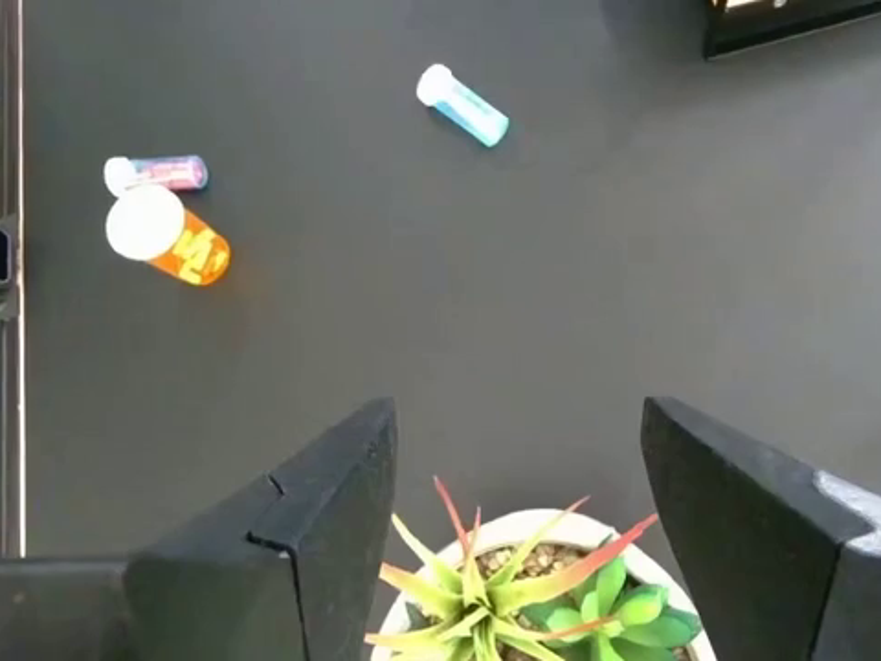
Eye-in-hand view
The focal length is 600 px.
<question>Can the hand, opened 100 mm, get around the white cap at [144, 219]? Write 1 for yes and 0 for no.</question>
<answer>1</answer>
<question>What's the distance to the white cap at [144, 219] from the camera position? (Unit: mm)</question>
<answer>Maybe 355 mm.</answer>
